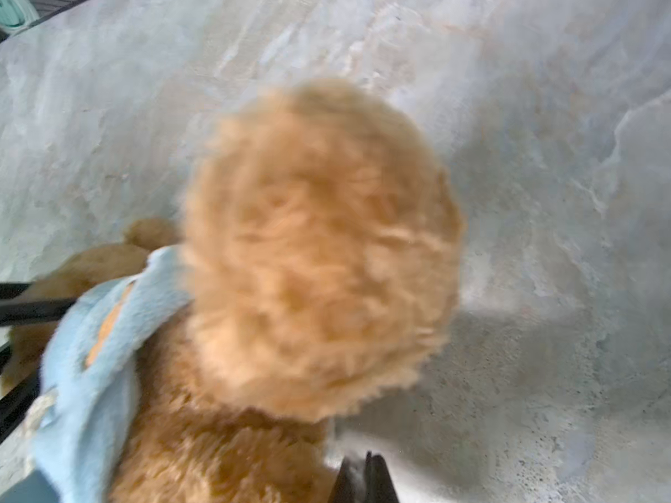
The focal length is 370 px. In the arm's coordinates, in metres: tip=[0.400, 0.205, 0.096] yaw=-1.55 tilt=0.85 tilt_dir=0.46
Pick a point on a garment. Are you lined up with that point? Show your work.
Garment: pixel (78, 441)
Spot straight below the gripper: (440, 431)
Offset right in the image: about -0.098 m
Offset up in the image: about 0.003 m
Image right, in the arm's axes = (cos(yaw), sin(yaw)) = (cos(-1.55), sin(-1.55)) = (0.021, -1.000)
Image up, in the arm's axes = (-sin(yaw), cos(yaw)) = (1.000, 0.021)
Move = offset right * image right + offset up * image up = -0.098 * (0.021, -1.000) + 0.003 * (1.000, 0.021) = (0.001, 0.098) m
Target = tip + move = (0.400, 0.205) + (0.001, 0.098) = (0.401, 0.303) m
Distance to move = sqrt(0.001^2 + 0.098^2) = 0.098 m
Lined up (within 0.02 m)? 0.098 >= 0.02, so no
